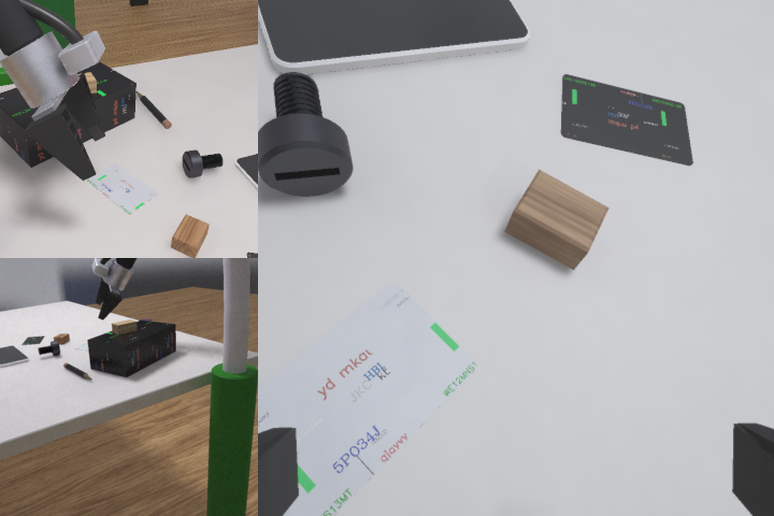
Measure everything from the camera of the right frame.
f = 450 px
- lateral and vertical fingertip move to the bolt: Left by 3.3 inches; up by 3.3 inches
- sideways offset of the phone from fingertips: Left by 2.9 inches
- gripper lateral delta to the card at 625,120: Right by 2.8 inches
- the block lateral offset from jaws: Right by 0.8 inches
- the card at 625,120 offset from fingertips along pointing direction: 7.7 inches
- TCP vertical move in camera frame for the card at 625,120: Up
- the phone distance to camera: 10.3 inches
